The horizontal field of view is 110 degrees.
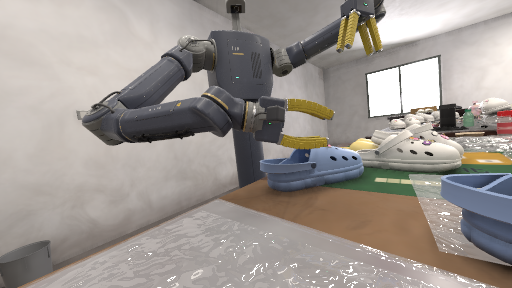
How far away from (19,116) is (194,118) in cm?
201.7

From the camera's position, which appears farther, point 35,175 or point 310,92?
point 310,92

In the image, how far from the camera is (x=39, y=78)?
1.49 meters

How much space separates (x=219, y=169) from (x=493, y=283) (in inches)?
111.22

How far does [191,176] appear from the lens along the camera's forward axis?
248.8 centimetres

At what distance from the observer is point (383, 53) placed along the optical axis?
550.8 centimetres

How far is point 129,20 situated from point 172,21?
540mm

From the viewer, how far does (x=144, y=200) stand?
80.19 inches

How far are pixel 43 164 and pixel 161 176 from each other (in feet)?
3.12

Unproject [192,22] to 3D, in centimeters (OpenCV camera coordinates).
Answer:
(-91.2, -174.6, 260.2)

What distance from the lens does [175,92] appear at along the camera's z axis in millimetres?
2365

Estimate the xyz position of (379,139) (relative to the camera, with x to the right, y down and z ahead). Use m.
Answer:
(0.448, -0.016, 0.657)

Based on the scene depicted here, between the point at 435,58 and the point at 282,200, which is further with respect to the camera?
the point at 435,58

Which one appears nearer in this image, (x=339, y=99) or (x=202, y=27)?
(x=202, y=27)

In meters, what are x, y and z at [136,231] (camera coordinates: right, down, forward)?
(-1.273, 0.932, 1.929)

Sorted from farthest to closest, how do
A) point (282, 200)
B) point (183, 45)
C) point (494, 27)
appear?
point (494, 27), point (183, 45), point (282, 200)

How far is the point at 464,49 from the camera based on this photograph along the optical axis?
4497 mm

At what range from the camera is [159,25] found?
2.25 meters

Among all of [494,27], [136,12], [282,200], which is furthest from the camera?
[494,27]

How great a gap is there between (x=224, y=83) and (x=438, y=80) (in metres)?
6.59

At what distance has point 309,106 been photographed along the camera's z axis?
368 millimetres

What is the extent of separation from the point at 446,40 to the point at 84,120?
7284 millimetres

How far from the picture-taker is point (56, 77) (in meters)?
1.56
